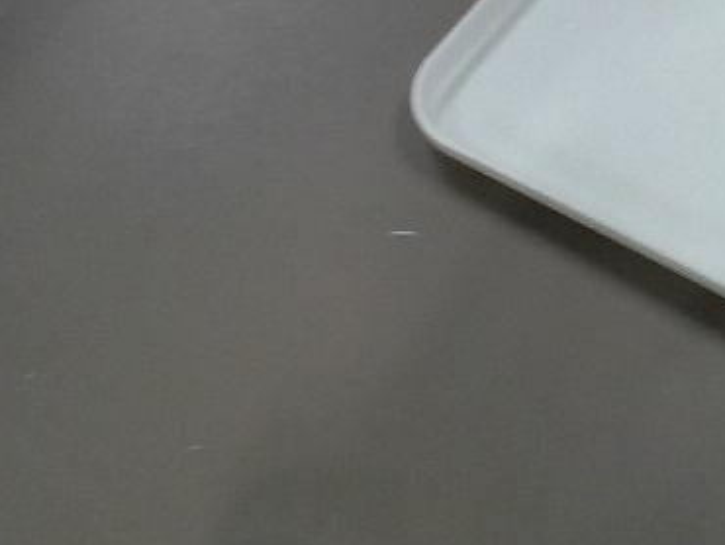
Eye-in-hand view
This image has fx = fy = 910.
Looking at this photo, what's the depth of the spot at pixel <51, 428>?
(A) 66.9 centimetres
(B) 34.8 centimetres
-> B
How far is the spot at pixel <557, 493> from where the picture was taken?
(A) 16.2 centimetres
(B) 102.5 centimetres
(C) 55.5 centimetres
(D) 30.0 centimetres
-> D
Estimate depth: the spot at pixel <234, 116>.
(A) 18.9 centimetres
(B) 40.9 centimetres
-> B
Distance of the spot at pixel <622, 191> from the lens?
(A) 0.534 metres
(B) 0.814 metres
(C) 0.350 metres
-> C
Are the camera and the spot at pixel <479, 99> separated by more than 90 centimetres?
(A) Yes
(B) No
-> B
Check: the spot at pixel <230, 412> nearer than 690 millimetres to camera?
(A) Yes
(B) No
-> A
